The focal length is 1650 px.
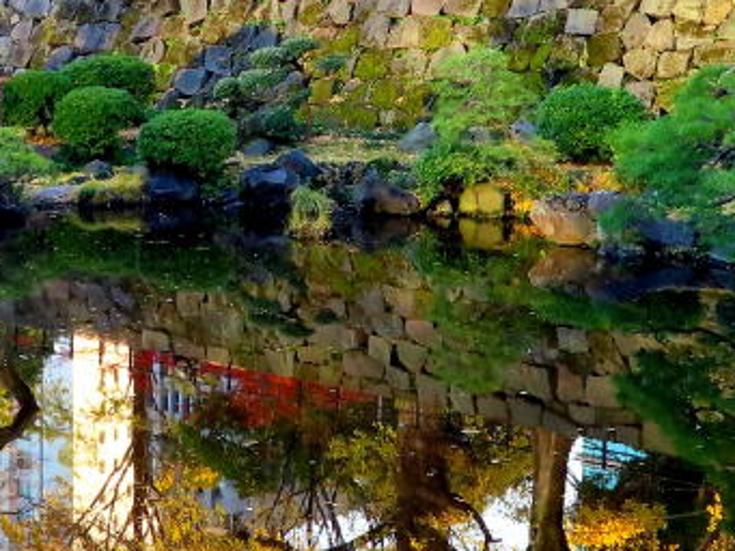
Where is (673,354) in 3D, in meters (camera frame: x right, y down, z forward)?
(2.01, 0.51, 11.10)

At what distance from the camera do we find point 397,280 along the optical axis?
46.0 ft

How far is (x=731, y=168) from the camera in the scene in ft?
43.5

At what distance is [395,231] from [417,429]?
7.98 m

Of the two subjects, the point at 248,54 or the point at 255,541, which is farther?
the point at 248,54

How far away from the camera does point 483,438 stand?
29.5 ft

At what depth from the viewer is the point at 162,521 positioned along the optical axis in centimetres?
748

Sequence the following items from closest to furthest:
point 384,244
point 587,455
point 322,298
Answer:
point 587,455 → point 322,298 → point 384,244

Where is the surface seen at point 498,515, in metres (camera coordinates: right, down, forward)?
(0.60, 1.09, 7.65)

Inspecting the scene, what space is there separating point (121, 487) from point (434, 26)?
13354mm

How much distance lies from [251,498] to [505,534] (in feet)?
4.06

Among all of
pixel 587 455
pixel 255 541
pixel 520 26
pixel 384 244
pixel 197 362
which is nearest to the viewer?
pixel 255 541

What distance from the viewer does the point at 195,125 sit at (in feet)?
59.9

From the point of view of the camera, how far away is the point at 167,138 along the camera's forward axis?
18.4 metres

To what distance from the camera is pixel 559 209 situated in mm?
16030

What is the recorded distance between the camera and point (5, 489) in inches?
313

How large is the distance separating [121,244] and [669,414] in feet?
25.5

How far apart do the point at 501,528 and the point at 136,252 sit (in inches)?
338

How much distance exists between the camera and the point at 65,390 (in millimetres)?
9871

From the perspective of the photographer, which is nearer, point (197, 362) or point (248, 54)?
point (197, 362)

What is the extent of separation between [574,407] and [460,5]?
11.5 metres

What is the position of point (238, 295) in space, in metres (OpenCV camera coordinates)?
(-1.04, 0.17, 13.29)

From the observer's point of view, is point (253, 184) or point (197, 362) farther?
point (253, 184)
